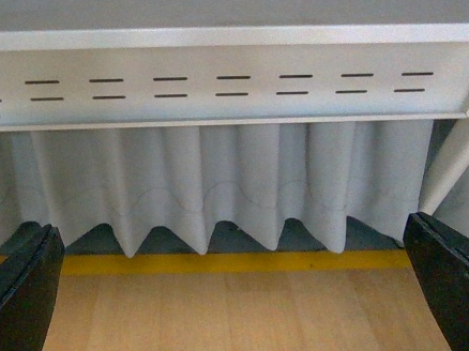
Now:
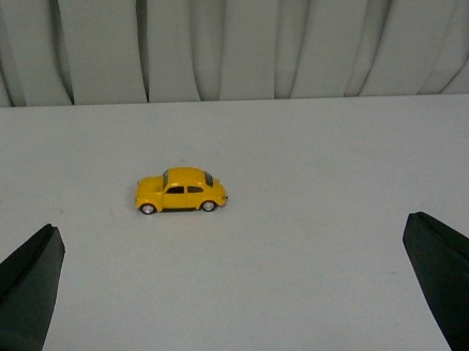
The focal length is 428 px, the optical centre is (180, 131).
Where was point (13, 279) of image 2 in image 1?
on the gripper
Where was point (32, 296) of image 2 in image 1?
on the gripper
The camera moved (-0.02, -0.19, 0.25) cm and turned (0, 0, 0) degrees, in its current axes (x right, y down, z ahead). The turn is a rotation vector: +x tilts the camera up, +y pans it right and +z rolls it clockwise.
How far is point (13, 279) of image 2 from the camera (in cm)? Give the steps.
In image 1: it moves with the camera, so can't triangulate
Depth by eye ≈ 8.1 cm
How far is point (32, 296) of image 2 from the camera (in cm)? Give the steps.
In image 1: it moves with the camera, so can't triangulate
Depth by eye ≈ 8.6 cm
